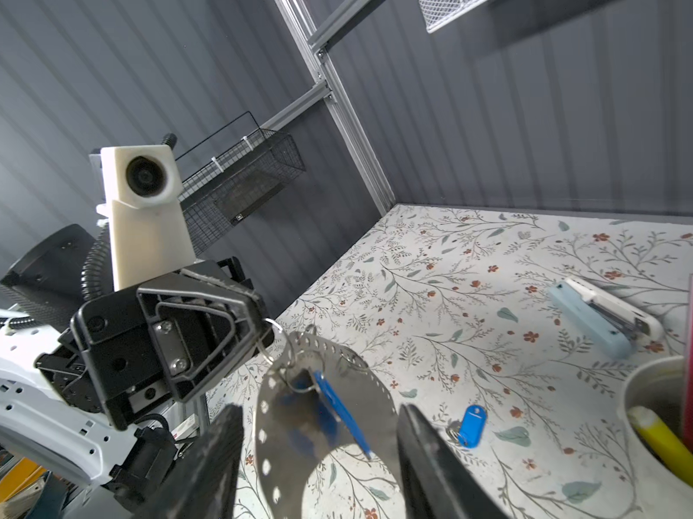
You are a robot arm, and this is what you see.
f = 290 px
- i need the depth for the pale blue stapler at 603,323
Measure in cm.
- 35.3cm
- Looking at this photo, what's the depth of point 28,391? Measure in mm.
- 335mm
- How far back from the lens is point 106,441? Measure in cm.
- 37.5cm
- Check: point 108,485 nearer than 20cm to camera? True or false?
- False
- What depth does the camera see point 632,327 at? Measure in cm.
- 34.3cm
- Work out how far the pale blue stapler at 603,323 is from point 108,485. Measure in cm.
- 65.8cm
